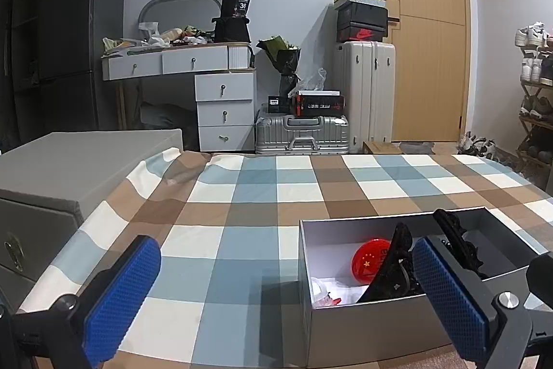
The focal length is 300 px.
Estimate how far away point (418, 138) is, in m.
2.284
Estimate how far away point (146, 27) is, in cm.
157.6
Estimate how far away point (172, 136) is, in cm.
57.1
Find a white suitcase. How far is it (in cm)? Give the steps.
Location: (364, 67)
Endpoints: (363, 41), (363, 141)
Apparent span = 141 − 41 = 100 px
True span ≈ 57.7 cm
Depth = focal length × true span / apparent span = 300 × 57.7 / 100 = 173.1 cm
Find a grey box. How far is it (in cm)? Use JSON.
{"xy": [388, 329], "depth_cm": 14.9}
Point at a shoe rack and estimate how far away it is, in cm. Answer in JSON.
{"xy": [533, 86], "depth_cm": 121.2}
